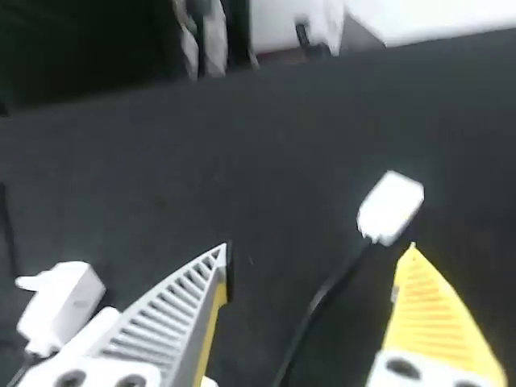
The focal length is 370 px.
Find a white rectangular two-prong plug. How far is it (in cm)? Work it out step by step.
Location: (390, 206)
Opposite edges: (368, 237), (409, 178)
Size in the image = sqrt((409 - 368)^2 + (237 - 178)^2) = 72 px
True size: about 5.1 cm
Distance = focal length * true size / size in the image = 370 * 5.1 / 72 = 26.2 cm
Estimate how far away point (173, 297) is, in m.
0.096
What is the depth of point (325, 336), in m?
0.221
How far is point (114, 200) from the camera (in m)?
0.293
